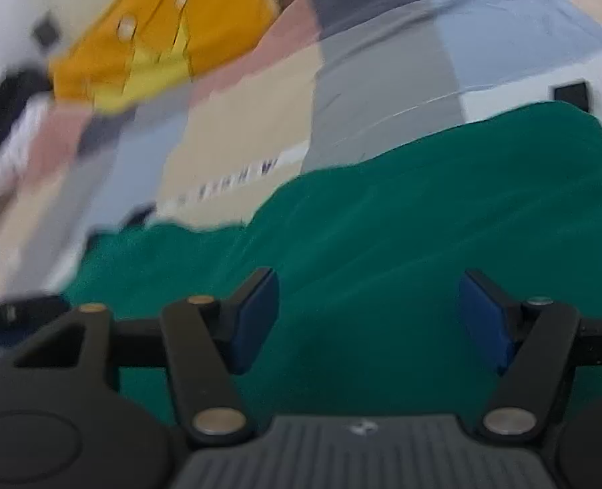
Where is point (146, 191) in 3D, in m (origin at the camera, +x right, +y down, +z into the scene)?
(-0.212, -0.066, 0.653)

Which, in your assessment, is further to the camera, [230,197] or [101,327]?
[230,197]

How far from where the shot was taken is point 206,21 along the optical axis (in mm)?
863

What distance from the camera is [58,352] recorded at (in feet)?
0.273

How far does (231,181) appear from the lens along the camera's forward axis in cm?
53.5

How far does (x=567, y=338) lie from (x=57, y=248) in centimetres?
73.7

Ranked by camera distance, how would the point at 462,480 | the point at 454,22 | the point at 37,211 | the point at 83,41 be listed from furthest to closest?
the point at 83,41
the point at 37,211
the point at 454,22
the point at 462,480

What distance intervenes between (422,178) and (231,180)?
30.5 cm

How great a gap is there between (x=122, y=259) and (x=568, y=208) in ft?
1.148

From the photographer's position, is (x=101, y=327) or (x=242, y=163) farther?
(x=242, y=163)

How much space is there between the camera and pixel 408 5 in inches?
22.95

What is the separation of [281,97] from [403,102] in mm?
207

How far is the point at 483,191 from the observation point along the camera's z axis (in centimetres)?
24.0

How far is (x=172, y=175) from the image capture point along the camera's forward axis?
63.7cm

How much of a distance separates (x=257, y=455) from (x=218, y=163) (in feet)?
1.817

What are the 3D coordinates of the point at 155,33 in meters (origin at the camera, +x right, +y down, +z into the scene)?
(-0.309, -0.418, 0.920)

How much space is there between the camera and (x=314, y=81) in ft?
1.945

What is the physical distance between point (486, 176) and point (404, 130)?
0.617ft

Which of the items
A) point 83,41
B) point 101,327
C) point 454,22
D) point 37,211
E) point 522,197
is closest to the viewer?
point 101,327

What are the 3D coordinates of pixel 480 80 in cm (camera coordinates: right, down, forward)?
(16.7, -15.1, 42.2)

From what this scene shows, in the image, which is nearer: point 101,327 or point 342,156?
point 101,327

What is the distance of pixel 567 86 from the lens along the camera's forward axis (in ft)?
1.150

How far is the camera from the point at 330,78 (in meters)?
0.578
